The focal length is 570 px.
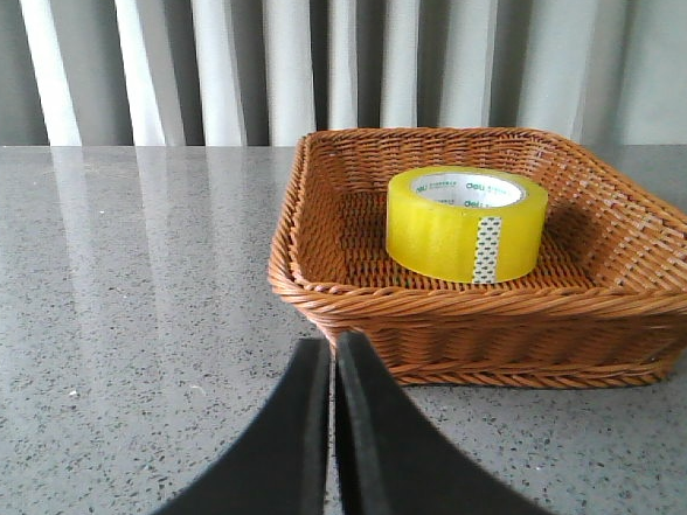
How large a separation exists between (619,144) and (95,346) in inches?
27.99

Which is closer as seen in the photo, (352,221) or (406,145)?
(352,221)

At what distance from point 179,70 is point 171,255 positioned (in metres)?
0.379

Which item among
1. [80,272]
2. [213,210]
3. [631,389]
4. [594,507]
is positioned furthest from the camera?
[213,210]

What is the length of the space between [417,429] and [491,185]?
0.375 metres

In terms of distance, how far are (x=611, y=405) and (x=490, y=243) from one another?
117 millimetres

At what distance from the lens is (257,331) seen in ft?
1.157

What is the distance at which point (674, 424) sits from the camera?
0.932ft

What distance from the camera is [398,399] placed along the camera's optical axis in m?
0.086

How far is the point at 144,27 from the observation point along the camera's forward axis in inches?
26.92

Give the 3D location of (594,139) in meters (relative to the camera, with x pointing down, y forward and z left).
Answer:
(-0.162, 0.786, -0.344)

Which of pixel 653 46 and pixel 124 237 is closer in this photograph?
pixel 124 237

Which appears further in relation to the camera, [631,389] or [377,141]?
[377,141]

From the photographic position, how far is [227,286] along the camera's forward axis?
40.5cm

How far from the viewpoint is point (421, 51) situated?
729 millimetres

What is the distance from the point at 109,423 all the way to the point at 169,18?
57.6cm

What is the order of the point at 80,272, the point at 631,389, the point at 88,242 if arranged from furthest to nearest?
the point at 88,242, the point at 80,272, the point at 631,389

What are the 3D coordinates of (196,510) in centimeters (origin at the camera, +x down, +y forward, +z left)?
(2.7, 6.3, 1.6)

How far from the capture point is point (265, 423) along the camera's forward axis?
0.264ft

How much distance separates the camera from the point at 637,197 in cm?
38.2

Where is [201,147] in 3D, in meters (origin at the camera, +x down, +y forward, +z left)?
(-0.146, 0.757, 0.189)

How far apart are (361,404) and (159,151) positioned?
0.710 metres

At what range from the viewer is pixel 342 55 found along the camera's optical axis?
714 millimetres
